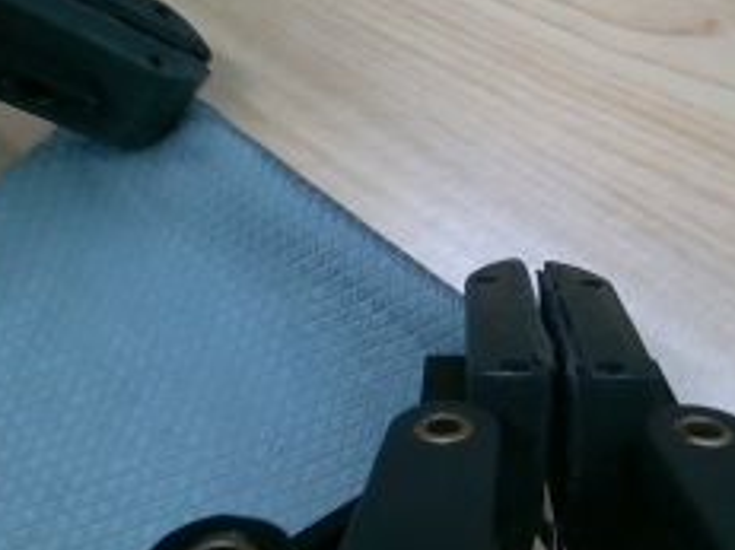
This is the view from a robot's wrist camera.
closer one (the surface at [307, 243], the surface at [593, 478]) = the surface at [593, 478]
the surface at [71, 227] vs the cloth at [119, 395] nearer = the cloth at [119, 395]
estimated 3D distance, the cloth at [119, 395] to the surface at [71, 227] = 2 inches
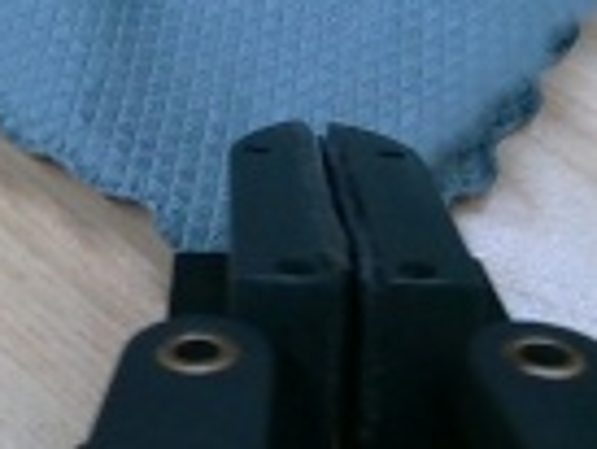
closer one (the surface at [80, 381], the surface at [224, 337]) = the surface at [224, 337]
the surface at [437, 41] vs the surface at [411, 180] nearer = the surface at [411, 180]
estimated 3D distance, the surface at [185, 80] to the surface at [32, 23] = 1 inch
